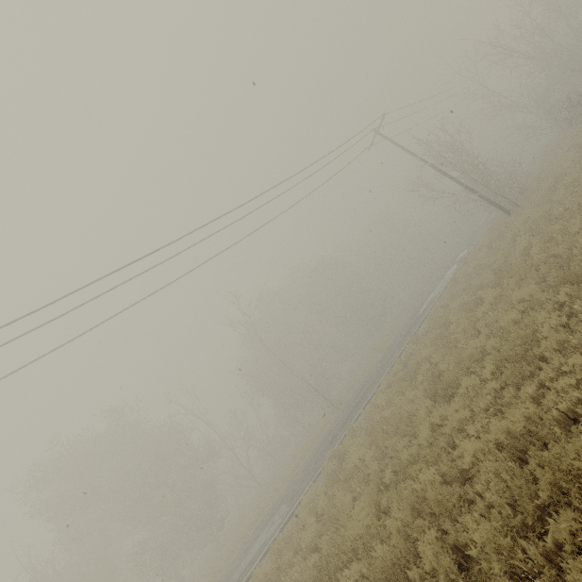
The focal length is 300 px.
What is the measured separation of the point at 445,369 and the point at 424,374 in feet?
2.58

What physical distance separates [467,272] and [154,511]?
30.8 meters

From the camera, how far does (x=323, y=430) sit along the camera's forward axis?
25581mm

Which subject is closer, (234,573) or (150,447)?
(234,573)

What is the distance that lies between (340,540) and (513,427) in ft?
16.1

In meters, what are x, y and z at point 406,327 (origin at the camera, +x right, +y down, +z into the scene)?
(9.93, 3.16, 25.86)

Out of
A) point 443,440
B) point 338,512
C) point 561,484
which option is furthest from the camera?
point 338,512

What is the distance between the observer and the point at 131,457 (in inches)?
1192

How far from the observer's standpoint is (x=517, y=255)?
1275cm

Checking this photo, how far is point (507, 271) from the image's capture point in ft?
39.0

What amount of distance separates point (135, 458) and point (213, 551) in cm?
1156

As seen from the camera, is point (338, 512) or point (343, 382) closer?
point (338, 512)

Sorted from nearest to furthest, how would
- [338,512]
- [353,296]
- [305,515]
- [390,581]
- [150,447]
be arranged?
[390,581] < [338,512] < [305,515] < [150,447] < [353,296]

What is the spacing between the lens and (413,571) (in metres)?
4.82

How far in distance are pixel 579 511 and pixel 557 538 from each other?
0.41m

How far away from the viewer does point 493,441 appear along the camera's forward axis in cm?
535

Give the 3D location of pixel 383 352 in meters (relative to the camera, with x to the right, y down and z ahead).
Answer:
(8.61, 5.67, 27.87)

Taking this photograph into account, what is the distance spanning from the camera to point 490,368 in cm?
794

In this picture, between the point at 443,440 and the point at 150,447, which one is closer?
the point at 443,440

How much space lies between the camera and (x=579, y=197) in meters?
10.6

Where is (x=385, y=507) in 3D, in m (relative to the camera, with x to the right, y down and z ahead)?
(2.31, 5.25, 7.32)
